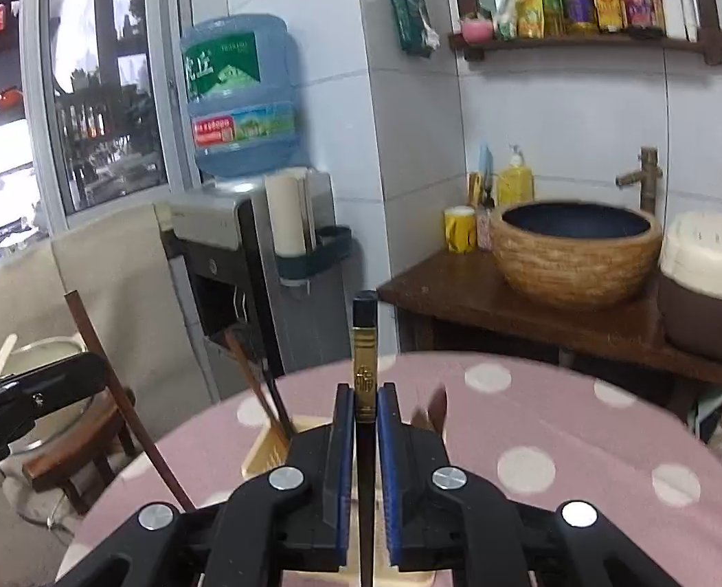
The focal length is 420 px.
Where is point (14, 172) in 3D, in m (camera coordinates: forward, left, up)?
(0.764, 0.874, 0.303)

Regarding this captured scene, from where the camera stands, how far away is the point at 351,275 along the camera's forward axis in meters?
1.092

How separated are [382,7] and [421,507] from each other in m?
1.005

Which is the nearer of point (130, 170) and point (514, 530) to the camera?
point (514, 530)

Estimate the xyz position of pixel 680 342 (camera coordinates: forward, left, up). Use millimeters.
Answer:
(546, -525, -82)

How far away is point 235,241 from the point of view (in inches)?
33.56

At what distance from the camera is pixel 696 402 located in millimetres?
579

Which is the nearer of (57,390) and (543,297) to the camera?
(57,390)

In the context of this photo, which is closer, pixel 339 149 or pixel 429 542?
pixel 429 542

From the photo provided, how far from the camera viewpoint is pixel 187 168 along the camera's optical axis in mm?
1081

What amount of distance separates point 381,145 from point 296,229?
0.882 feet

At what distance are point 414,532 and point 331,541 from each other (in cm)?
1.4

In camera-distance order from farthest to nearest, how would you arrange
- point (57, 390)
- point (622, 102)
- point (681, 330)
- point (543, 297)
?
1. point (622, 102)
2. point (543, 297)
3. point (681, 330)
4. point (57, 390)

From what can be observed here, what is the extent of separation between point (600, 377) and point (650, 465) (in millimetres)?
374

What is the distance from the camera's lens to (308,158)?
1.033 m

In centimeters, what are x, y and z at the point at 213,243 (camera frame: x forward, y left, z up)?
(91.5, 33.4, 11.3)

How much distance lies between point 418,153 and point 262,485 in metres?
1.014

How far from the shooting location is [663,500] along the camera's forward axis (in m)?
0.327

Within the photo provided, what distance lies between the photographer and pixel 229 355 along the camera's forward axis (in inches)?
42.54

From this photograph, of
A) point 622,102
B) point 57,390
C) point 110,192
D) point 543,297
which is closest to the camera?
point 57,390

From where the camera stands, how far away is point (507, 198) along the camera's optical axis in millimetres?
1058

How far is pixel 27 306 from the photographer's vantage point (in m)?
0.771

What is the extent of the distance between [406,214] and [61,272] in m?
0.863
